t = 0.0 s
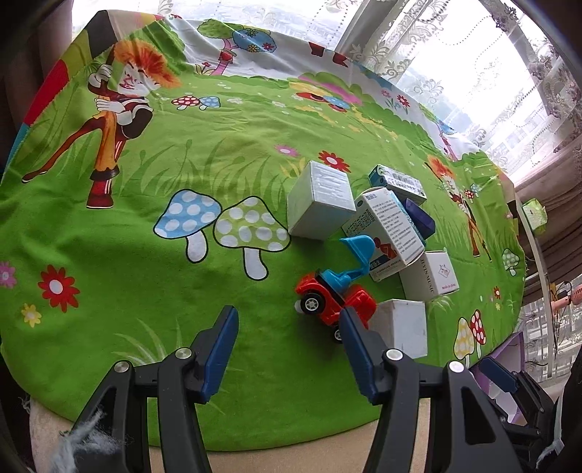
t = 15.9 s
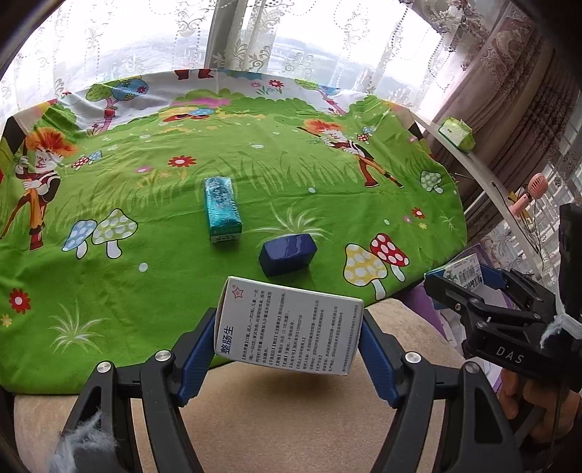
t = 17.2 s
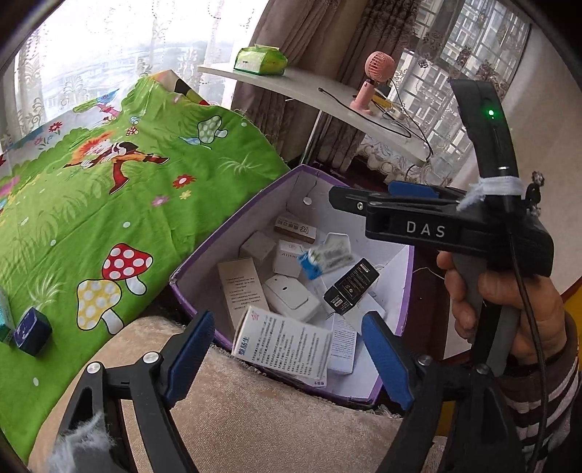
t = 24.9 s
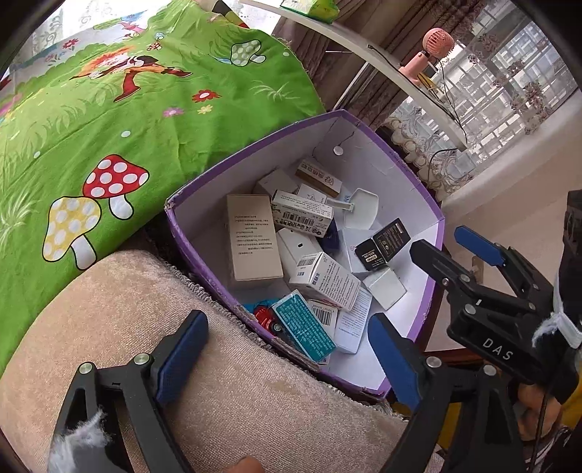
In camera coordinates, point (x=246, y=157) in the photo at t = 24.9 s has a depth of 0.195 m.
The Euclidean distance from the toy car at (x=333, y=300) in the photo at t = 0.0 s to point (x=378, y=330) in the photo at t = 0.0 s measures 0.047 m.
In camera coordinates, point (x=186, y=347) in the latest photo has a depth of 0.080 m.
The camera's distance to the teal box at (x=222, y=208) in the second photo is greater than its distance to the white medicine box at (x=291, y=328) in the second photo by 0.112 m.
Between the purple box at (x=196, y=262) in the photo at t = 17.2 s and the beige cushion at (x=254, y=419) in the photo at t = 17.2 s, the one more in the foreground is the beige cushion.
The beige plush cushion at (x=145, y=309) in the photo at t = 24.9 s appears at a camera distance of 0.093 m.
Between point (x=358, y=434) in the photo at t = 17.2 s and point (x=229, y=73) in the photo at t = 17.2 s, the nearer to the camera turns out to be point (x=358, y=434) in the photo at t = 17.2 s.
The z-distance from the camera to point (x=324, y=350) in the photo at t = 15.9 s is 0.092 m.
